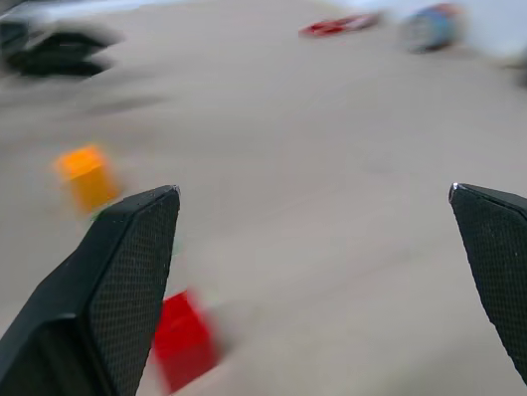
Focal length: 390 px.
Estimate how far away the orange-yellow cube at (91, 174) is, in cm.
28.4
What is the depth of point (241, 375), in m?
0.209
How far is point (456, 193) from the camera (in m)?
0.099
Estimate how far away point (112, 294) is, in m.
0.063
